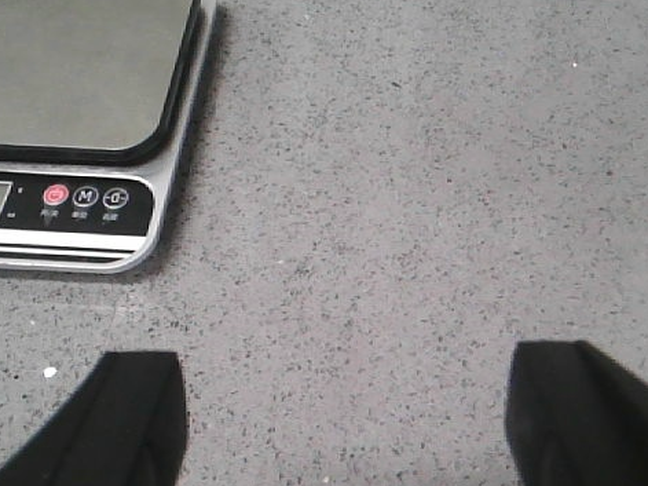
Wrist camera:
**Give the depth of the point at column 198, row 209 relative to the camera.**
34.9 cm

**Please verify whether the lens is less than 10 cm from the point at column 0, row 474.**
yes

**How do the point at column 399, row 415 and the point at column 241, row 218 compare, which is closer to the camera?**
the point at column 399, row 415

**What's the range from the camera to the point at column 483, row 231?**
33.8 cm

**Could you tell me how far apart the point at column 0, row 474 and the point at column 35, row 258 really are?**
25.3 cm

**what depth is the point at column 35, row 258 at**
31.3 cm

